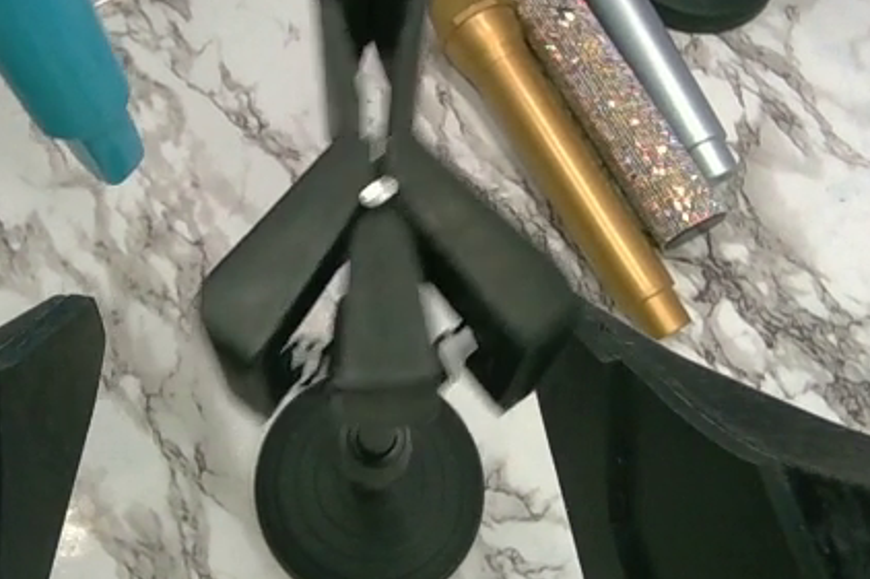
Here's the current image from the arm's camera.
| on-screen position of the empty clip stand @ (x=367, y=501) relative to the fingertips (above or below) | below |
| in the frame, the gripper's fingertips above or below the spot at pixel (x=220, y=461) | above |
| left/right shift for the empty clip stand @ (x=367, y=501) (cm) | 1.6 to the right |
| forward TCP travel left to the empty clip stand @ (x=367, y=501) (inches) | 2.2 |
